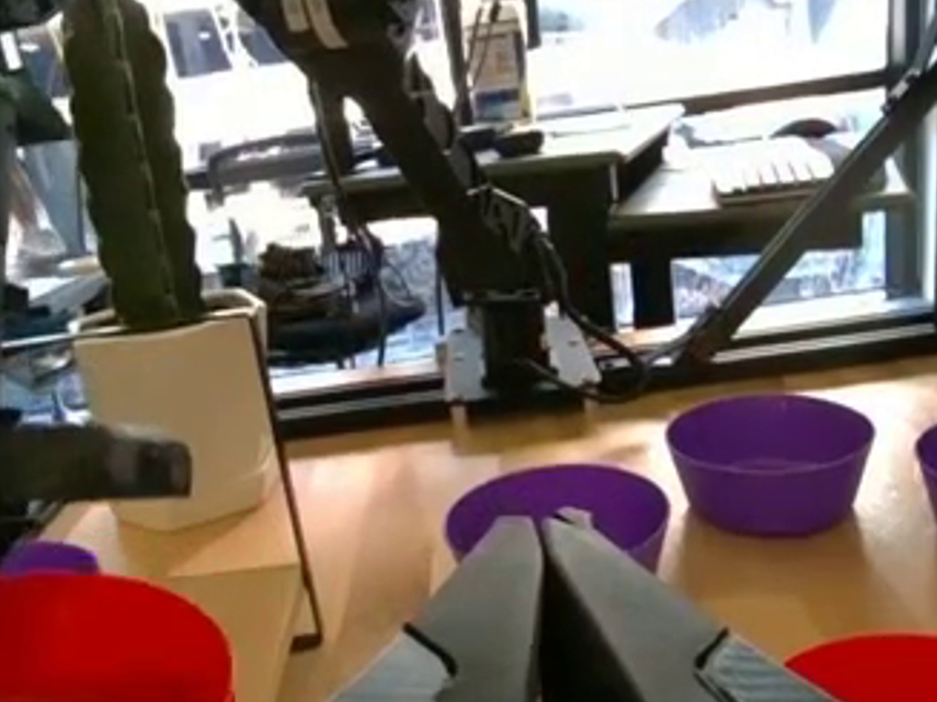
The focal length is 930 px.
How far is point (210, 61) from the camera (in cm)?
313.5
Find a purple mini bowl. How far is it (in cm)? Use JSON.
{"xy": [623, 497], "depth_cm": 52.7}
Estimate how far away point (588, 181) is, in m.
1.136
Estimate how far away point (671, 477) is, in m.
0.609
